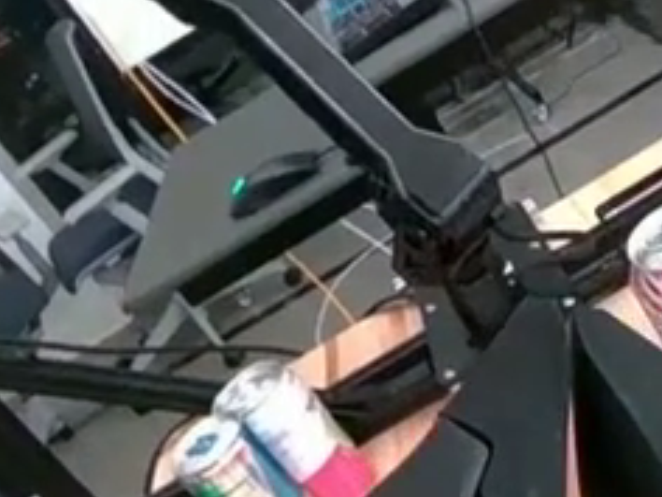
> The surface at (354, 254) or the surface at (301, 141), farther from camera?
surface at (354, 254)
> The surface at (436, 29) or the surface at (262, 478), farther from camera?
surface at (436, 29)
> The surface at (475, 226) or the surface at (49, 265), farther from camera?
surface at (49, 265)
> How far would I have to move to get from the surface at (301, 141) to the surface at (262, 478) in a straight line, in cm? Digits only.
73
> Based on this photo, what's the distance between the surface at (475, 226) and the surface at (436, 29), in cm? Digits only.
45
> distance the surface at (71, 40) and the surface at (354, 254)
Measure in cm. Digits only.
113
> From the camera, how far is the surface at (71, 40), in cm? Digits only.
303
